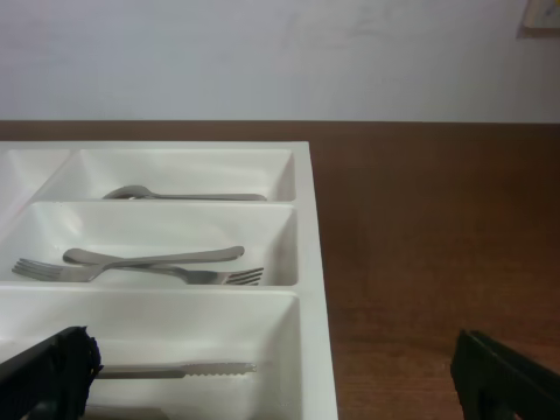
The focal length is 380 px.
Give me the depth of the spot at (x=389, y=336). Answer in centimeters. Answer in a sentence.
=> The distance from the camera to the spot at (x=389, y=336) is 28.6 centimetres.
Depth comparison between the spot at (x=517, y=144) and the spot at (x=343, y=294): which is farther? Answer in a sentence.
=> Of the spot at (x=517, y=144) and the spot at (x=343, y=294), the one farther from the camera is the spot at (x=517, y=144).
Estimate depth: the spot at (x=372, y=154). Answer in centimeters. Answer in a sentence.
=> In this image, the depth of the spot at (x=372, y=154) is roughly 51.6 centimetres.
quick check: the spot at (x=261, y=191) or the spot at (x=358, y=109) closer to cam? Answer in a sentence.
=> Comparing the spot at (x=261, y=191) with the spot at (x=358, y=109), the nearer to the camera is the spot at (x=261, y=191).
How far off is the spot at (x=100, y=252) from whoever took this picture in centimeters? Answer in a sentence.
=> The spot at (x=100, y=252) appears at a camera distance of 35.3 centimetres.
